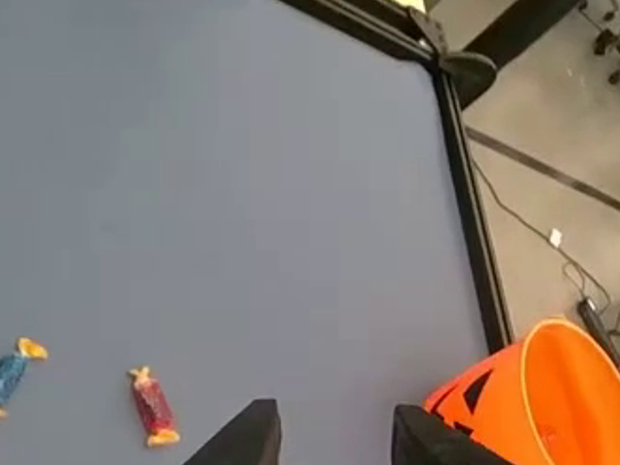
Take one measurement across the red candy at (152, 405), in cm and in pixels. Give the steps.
Physical span ≈ 4.9 cm
Endpoints: (142, 369), (164, 443)
Apparent span = √((164 − 142)² + (443 − 369)²) = 77 px
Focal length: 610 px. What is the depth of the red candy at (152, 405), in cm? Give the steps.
Distance = focal length × physical span / apparent span = 610 × 4.9 / 77 = 38.8 cm
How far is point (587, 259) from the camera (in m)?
2.672
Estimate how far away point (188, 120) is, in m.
0.491
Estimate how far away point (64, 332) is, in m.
0.372
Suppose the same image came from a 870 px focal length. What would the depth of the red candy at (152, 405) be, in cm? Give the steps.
Distance = focal length × physical span / apparent span = 870 × 4.9 / 77 = 55.4 cm
